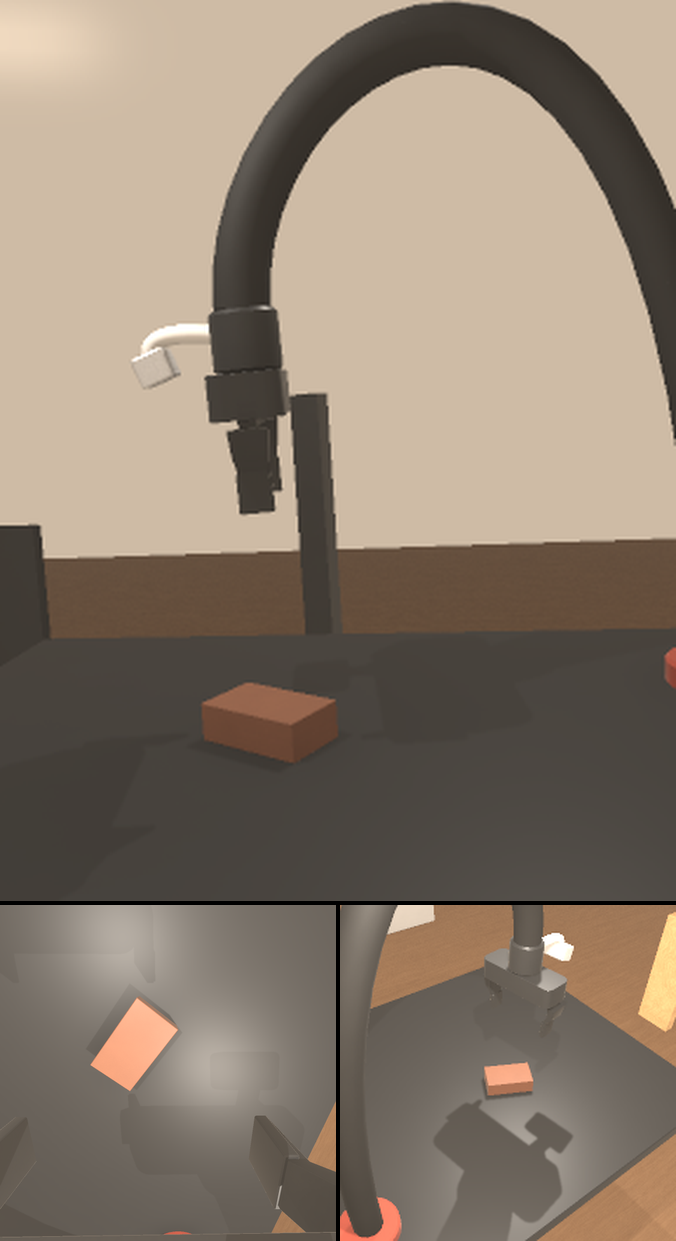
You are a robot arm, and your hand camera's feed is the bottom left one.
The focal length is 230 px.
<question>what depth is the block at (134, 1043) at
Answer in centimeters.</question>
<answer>24.3cm.</answer>
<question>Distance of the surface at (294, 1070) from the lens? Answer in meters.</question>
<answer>I'd estimate 0.288m.</answer>
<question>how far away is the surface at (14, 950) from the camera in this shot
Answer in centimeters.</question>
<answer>About 23.5cm.</answer>
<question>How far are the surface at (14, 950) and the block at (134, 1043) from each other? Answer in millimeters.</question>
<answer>Just about 152mm.</answer>
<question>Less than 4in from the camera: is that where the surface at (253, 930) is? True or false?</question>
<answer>false</answer>
